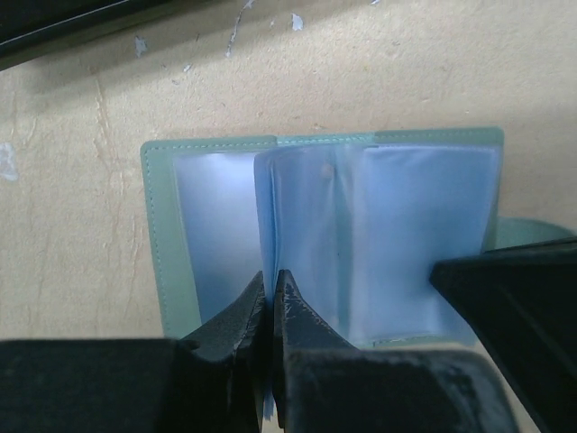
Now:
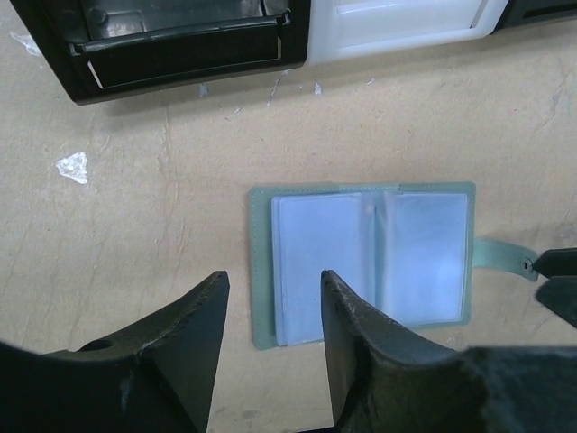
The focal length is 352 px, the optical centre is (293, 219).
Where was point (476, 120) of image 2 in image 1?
[562, 37]
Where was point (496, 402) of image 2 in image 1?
on the gripper
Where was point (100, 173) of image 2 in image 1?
[31, 167]
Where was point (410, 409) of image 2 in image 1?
on the gripper
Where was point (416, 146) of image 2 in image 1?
[457, 91]
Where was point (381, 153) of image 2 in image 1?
[400, 107]
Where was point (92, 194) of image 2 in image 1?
[26, 192]
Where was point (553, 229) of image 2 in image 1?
out of view
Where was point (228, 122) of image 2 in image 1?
[176, 85]
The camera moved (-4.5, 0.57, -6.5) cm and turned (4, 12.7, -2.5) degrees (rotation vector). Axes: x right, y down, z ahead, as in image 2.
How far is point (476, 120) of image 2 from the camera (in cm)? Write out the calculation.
In image 1: (562, 37)
Lens distortion: small
Corrected for the turn = (562, 37) rotated by (-4, -12.7, 2.5) degrees = (455, 96)
Disparity in y = 96 - 120 = -24 px
Pixels from centre = 96 - 219 = -123 px
Depth = (focal length * move down - pixels from centre * move ahead) / disparity = (352 * 0.57 - (-123) * (-6.5)) / (-24) = (200.64 - 799.5) / (-24) = -598.86 / (-24) = 25.0 cm
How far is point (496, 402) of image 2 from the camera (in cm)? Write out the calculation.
In image 1: it moves with the camera, so can't triangulate
Estimated depth ≈ 3.2 cm
